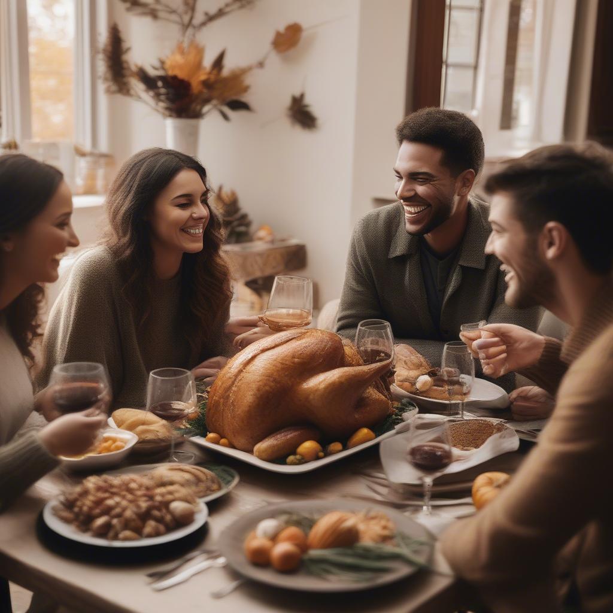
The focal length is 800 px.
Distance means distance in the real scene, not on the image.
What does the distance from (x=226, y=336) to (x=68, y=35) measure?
9.18ft

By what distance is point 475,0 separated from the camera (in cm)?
486

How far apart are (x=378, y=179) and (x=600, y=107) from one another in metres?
1.75

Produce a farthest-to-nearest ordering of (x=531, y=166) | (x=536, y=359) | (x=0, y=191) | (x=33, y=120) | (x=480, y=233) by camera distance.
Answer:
(x=33, y=120), (x=480, y=233), (x=536, y=359), (x=0, y=191), (x=531, y=166)

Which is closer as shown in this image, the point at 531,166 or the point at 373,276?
the point at 531,166

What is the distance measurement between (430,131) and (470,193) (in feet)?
0.87

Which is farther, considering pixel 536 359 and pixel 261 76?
pixel 261 76

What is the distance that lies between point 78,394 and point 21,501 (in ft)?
0.74

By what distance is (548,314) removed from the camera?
7.90 ft

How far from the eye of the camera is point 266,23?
445 centimetres

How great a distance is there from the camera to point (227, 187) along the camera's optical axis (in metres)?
4.84

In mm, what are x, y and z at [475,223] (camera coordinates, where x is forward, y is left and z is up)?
(2580, -540, 266)

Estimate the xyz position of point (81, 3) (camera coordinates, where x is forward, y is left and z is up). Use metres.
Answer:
(4.42, 1.24, 1.66)

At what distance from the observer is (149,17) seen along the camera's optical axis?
4.59 m

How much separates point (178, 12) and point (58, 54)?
2.31 feet

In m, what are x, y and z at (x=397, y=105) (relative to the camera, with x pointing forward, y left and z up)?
(4.13, -0.47, 1.03)

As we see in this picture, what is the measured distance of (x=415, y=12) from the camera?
4.05 metres

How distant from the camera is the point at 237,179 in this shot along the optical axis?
4797 millimetres

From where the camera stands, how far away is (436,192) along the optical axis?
252 centimetres

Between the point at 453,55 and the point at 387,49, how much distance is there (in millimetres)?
815

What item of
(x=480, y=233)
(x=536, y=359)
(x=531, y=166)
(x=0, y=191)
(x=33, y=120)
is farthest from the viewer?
(x=33, y=120)

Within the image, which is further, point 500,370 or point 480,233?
point 480,233

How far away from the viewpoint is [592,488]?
105 cm
